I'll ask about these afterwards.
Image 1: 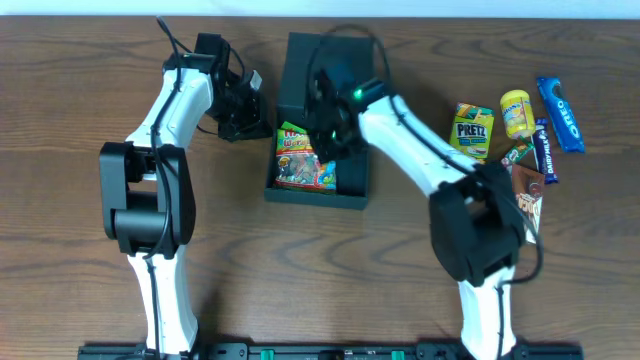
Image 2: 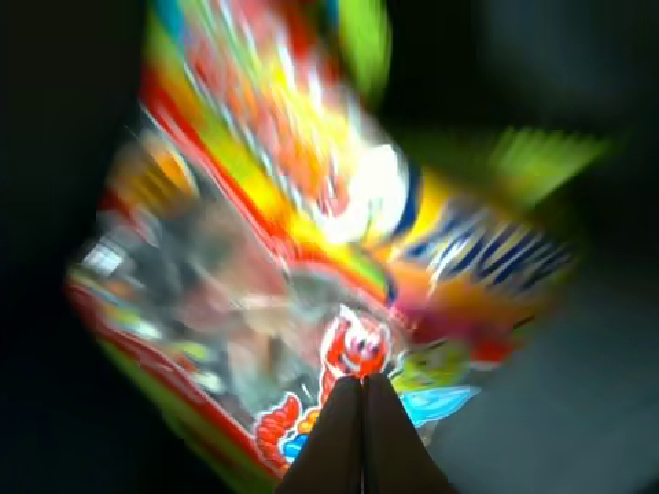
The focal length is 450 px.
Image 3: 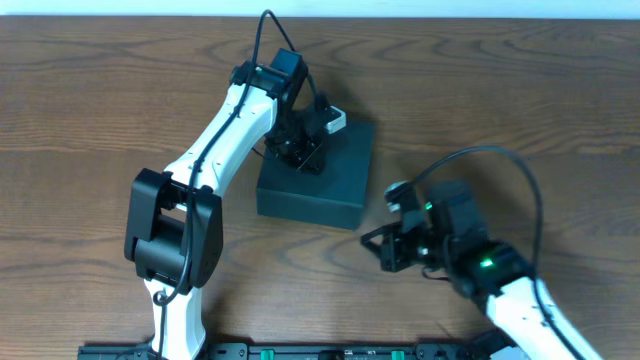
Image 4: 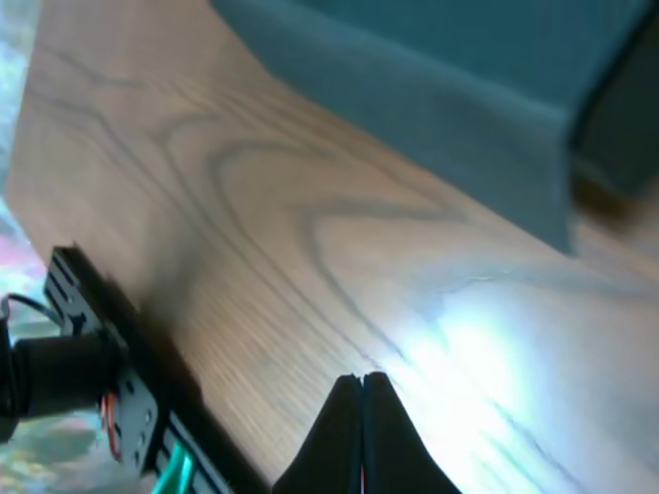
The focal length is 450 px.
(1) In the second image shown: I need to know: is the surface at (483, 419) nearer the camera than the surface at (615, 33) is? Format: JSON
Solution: {"answer": false}
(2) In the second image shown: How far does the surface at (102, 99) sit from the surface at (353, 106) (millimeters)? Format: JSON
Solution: {"answer_mm": 68}
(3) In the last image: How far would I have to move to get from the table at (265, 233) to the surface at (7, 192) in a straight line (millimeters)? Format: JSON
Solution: {"answer_mm": 677}
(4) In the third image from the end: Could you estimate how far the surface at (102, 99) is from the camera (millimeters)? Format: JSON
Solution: {"answer_mm": 122}
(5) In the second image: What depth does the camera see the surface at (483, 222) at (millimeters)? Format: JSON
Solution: {"answer_mm": 102}
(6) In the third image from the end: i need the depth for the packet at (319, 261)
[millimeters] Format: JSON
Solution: {"answer_mm": 117}
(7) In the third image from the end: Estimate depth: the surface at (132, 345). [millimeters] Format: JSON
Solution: {"answer_mm": 148}
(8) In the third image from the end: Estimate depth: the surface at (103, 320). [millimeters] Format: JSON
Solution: {"answer_mm": 149}
